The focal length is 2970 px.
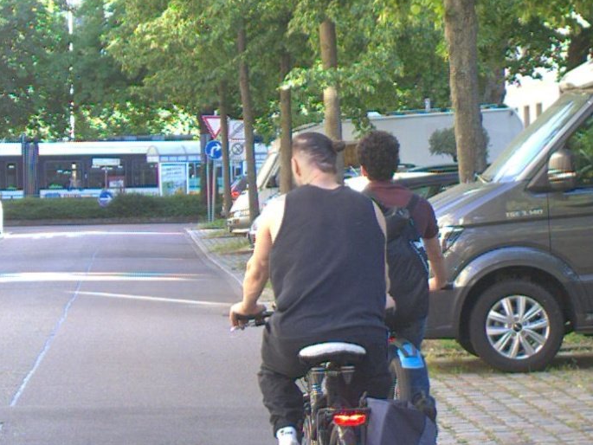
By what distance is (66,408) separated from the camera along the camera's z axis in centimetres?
1964

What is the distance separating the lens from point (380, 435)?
1010cm

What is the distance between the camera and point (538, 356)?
2221cm

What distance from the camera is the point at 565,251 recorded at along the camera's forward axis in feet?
72.9

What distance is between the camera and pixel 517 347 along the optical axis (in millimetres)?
22181

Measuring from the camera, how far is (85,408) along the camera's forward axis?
1964cm

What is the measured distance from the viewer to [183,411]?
1936 cm

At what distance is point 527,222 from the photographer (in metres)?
22.2

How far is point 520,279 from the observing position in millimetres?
22524
